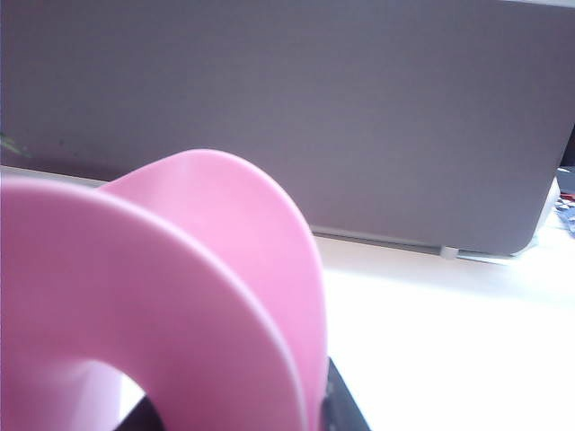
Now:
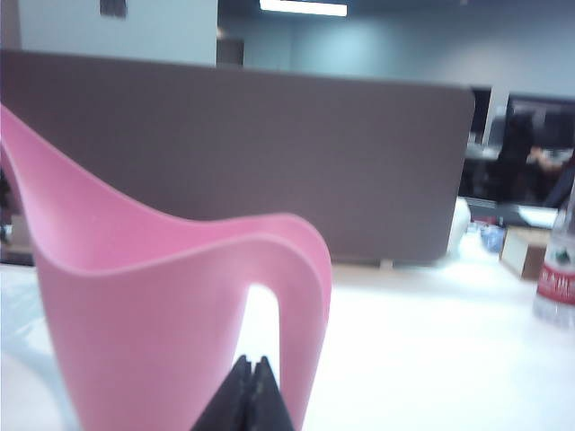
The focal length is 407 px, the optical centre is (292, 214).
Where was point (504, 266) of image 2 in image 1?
out of view
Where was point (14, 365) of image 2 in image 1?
out of view
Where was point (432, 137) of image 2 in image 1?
[535, 89]
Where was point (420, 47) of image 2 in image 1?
out of view
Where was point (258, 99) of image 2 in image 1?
[298, 30]
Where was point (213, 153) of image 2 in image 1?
[237, 104]
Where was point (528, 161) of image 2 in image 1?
out of view
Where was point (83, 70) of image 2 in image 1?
out of view
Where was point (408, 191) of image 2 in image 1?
[492, 161]
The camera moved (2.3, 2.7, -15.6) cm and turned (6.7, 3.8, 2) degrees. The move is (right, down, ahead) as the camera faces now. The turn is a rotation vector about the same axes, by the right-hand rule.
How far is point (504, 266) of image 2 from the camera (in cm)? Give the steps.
Same point in image 1: out of view, so can't triangulate
Depth ~ 86.2 cm
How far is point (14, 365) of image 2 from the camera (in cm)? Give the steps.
Same point in image 1: out of view, so can't triangulate
Depth ~ 42.9 cm
